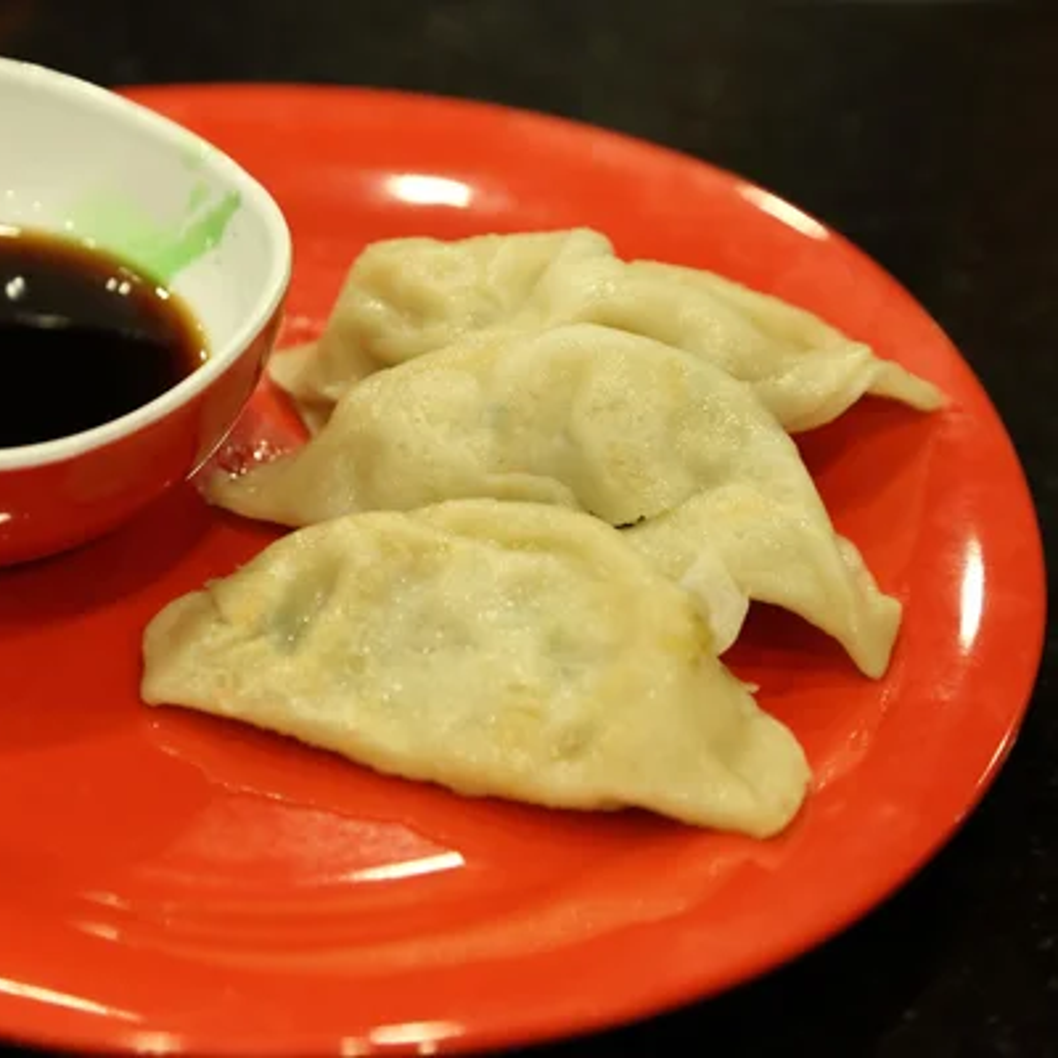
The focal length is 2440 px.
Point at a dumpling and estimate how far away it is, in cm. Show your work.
Pixel: (588, 461)
Edges: (212, 477), (895, 604)
Size in pixels = √((895 - 212)² + (604 - 477)²) = 695 px
Actual size ≈ 8.7 cm
Depth = focal length · actual size / size in pixels = 2440 · 8.7 / 695 = 30.5 cm
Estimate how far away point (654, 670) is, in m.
0.277
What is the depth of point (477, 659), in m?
0.286
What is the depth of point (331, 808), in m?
0.280
